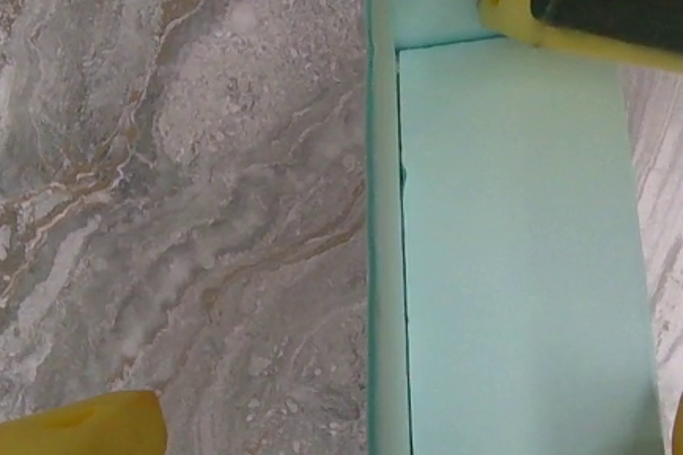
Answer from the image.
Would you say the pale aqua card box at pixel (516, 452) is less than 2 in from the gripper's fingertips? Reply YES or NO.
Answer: YES
